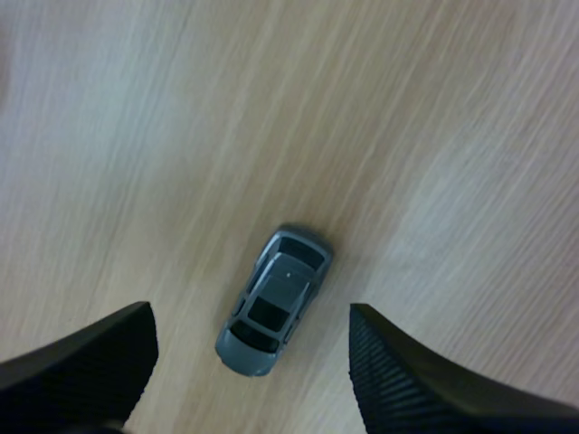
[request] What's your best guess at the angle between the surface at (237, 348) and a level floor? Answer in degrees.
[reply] around 11 deg
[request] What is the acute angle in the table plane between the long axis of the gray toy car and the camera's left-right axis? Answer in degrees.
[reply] around 64 deg
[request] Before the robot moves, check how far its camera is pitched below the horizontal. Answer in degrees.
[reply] around 74 deg
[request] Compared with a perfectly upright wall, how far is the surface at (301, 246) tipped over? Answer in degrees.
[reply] around 46 deg
